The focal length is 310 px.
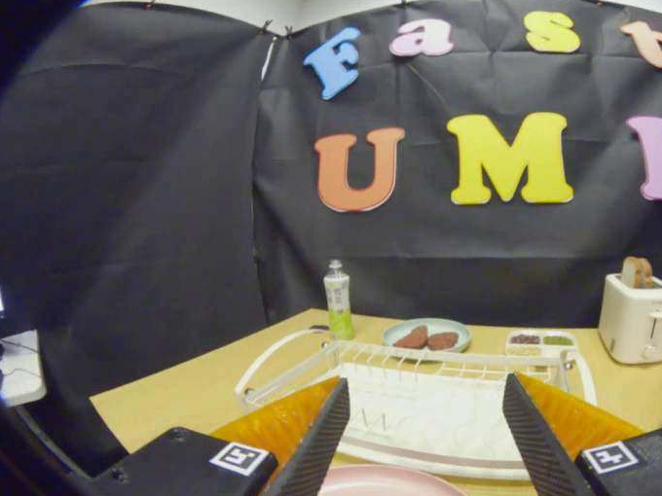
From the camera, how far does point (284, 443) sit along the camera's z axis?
0.277 ft

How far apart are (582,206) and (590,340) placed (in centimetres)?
42.4

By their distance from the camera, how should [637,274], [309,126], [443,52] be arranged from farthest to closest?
[309,126]
[443,52]
[637,274]

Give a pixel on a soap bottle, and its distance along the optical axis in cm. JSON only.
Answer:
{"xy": [338, 301], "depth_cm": 71.6}

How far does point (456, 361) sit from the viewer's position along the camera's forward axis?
44.1 centimetres

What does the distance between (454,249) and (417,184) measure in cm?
24.7

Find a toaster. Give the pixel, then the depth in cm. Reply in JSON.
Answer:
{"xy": [638, 318], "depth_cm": 33.5}

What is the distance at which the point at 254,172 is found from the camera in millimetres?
1133

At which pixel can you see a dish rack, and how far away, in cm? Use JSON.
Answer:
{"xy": [421, 388], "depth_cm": 44.4}

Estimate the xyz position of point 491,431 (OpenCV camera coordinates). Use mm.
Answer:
(184, 274, 297)

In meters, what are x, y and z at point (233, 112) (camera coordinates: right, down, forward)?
(-0.402, -0.557, 1.017)

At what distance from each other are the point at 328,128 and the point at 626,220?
3.299ft

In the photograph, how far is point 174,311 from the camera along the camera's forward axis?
0.86 metres

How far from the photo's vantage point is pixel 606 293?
19.83 inches

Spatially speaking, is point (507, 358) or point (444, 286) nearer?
point (507, 358)

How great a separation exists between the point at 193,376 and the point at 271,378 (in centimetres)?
19.3

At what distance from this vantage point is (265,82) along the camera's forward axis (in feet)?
3.61

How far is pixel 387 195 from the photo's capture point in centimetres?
93.3

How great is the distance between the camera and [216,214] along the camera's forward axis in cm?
100.2

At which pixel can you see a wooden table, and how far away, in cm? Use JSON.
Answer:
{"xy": [205, 388], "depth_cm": 52.8}

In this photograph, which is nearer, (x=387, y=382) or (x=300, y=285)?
(x=387, y=382)
